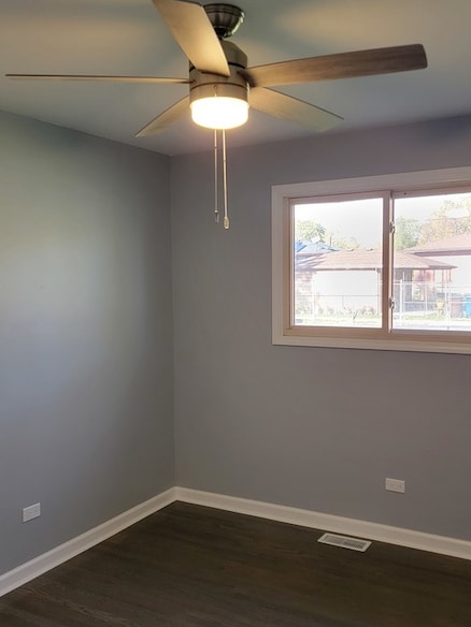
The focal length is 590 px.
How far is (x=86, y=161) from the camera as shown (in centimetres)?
361

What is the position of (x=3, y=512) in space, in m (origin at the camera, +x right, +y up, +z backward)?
(-1.24, -1.07, -3.10)

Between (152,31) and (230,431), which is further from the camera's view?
(230,431)

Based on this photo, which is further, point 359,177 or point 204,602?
point 359,177

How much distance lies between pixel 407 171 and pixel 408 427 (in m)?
1.56

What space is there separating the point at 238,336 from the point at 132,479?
124cm

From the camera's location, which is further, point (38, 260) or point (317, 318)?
point (317, 318)

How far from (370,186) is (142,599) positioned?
272 centimetres

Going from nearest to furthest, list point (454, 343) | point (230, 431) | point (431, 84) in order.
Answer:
1. point (431, 84)
2. point (454, 343)
3. point (230, 431)

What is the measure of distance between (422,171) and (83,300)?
7.16 feet

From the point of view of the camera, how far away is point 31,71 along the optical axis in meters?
2.56

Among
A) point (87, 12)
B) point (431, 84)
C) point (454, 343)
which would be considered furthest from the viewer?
point (454, 343)

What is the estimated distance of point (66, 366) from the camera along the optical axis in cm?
349

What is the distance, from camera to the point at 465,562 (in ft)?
11.2

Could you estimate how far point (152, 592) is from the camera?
311cm

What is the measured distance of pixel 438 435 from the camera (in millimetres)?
3545

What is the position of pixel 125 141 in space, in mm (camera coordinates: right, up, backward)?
(-723, 1129, -3846)

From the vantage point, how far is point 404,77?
2.70 metres

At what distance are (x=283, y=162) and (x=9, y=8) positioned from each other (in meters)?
2.26

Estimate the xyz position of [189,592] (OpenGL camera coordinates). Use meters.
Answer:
(-0.25, -1.49, -3.12)

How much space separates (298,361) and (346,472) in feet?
2.59

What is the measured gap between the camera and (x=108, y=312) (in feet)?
12.5

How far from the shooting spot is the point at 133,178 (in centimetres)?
401
